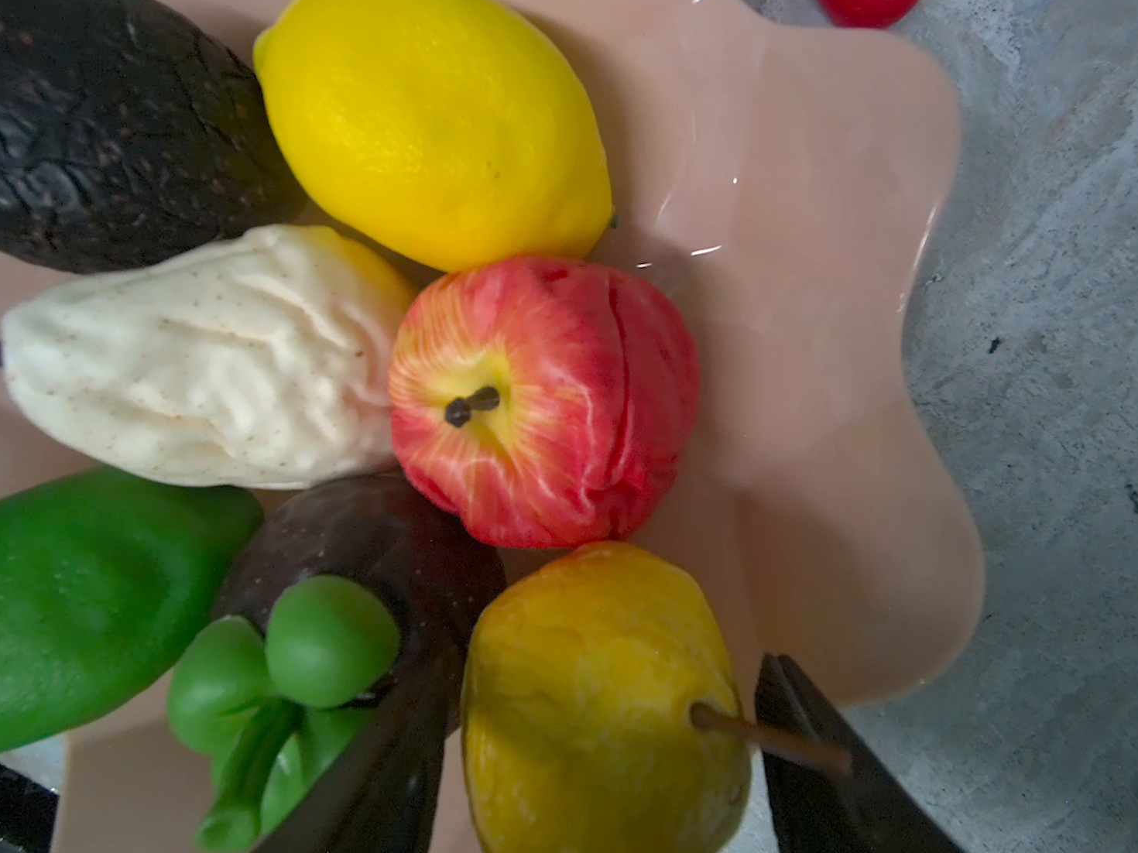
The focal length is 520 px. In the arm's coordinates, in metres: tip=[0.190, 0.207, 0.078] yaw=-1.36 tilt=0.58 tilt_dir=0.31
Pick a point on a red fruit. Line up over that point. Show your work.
Red fruit: at (545, 354)
Spot straight below the gripper: (594, 685)
Gap right in the picture ≈ -0.008 m
Gap up in the picture ≈ 0.056 m
Picture right, in the arm's axes = (cos(yaw), sin(yaw)) = (cos(-1.36), sin(-1.36)) = (0.209, -0.978)
Picture up, in the arm's axes = (-sin(yaw), cos(yaw)) = (0.978, 0.209)
Move = gap right * picture right + gap up * picture up = -0.008 * (0.209, -0.978) + 0.056 * (0.978, 0.209) = (0.053, 0.020) m
New position = tip + move = (0.190, 0.207) + (0.053, 0.020) = (0.243, 0.227) m
Distance to move = sqrt(0.053^2 + 0.020^2) = 0.057 m
Lined up already (within 0.02 m)? 0.057 >= 0.02, so no
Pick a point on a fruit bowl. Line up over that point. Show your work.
Fruit bowl: at (783, 138)
Spot straight below the gripper: (594, 685)
Gap right in the picture ≈ 0.045 m
Gap up in the picture ≈ 0.112 m
Picture right, in the arm's axes = (cos(yaw), sin(yaw)) = (cos(-1.36), sin(-1.36)) = (0.209, -0.978)
Picture up, in the arm's axes = (-sin(yaw), cos(yaw)) = (0.978, 0.209)
Move = gap right * picture right + gap up * picture up = 0.045 * (0.209, -0.978) + 0.112 * (0.978, 0.209) = (0.119, -0.021) m
New position = tip + move = (0.190, 0.207) + (0.119, -0.021) = (0.309, 0.186) m
Distance to move = sqrt(0.119^2 + (-0.021)^2) = 0.121 m
Lined up already (within 0.02 m)? 0.121 >= 0.02, so no
